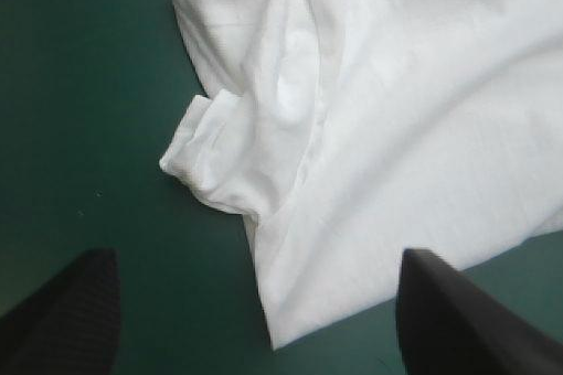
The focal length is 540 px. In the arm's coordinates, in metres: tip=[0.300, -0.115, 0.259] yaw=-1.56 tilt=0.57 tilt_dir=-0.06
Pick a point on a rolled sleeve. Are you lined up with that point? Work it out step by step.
Rolled sleeve: pixel (212, 153)
Where the gripper would land: (246, 271)
Offset right in the image ≈ -0.017 m
Offset up in the image ≈ 0.060 m
Image right, in the arm's axes = (cos(yaw), sin(yaw)) = (cos(-1.56), sin(-1.56)) = (0.011, -1.000)
Image up, in the arm's axes = (-sin(yaw), cos(yaw)) = (1.000, 0.011)
Move = offset right × image right + offset up × image up = -0.017 × (0.011, -1.000) + 0.060 × (1.000, 0.011) = (0.060, 0.018) m
Target = tip + move = (0.300, -0.115) + (0.060, 0.018) = (0.360, -0.097) m
Distance to move = √(0.060² + 0.018²) = 0.063 m
Lined up (within 0.02 m)? 0.063 ≥ 0.02, so no
